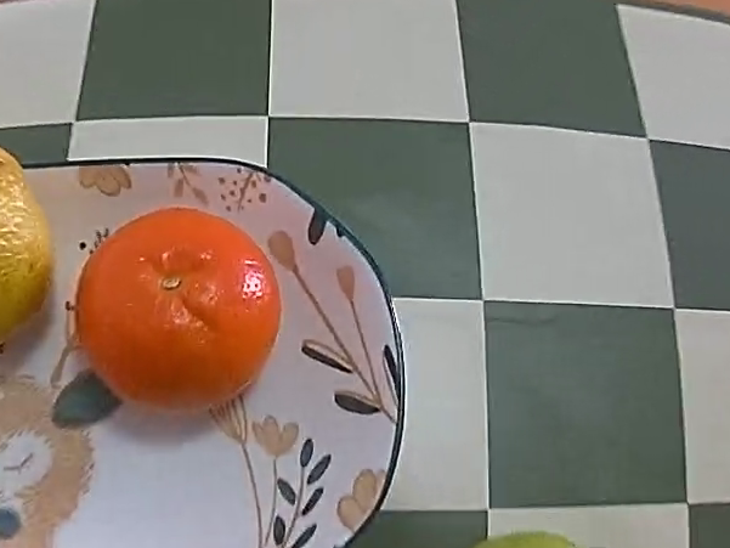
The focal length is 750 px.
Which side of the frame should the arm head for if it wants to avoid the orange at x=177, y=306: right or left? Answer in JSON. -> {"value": "right"}
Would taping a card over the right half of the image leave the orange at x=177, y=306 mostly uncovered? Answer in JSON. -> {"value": "yes"}
